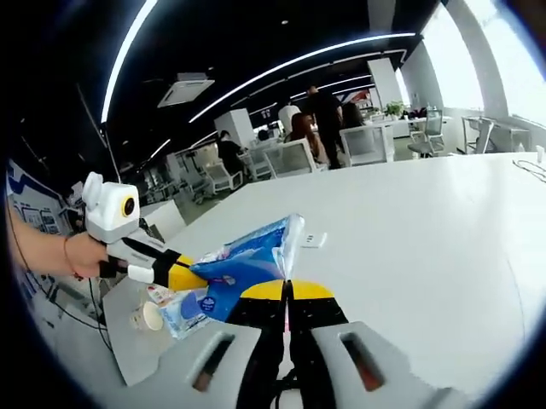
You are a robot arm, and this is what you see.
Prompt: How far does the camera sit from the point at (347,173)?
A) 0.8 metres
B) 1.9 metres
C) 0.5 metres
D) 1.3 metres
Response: A

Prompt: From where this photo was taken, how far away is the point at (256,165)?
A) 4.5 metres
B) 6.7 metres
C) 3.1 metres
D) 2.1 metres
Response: C

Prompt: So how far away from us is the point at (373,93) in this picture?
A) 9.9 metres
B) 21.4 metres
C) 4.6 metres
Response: C

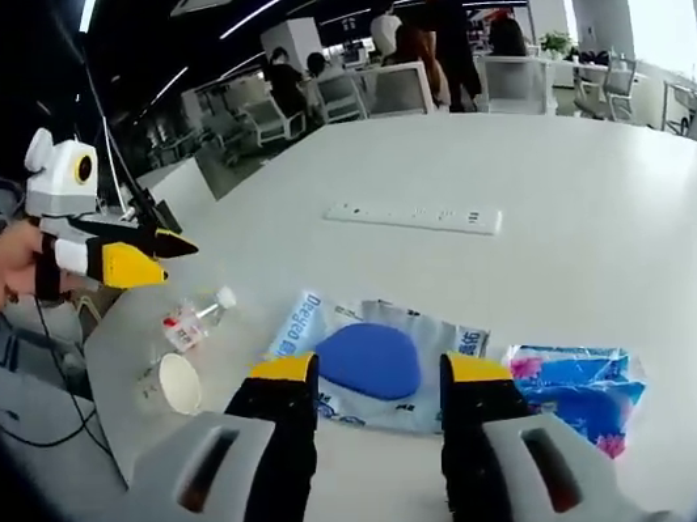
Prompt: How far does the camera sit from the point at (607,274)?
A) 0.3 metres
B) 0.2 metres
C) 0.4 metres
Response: B

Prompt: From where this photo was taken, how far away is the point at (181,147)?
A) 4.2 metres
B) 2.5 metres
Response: A

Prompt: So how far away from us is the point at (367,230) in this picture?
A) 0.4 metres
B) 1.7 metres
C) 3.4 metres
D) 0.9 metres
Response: A

